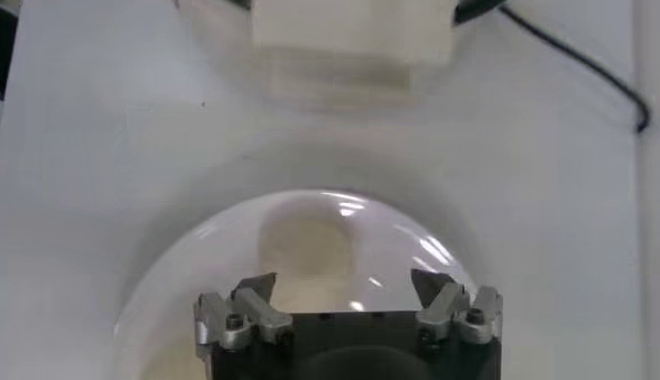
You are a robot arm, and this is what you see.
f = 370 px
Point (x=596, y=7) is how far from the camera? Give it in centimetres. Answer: 39.0 centimetres
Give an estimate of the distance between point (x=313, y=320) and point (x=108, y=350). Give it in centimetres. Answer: 22.8 centimetres
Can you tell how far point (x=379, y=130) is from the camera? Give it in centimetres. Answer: 34.4 centimetres
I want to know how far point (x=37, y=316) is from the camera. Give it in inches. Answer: 11.4 inches
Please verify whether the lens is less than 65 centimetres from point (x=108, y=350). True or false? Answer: True
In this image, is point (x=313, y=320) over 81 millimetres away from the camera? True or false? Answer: True
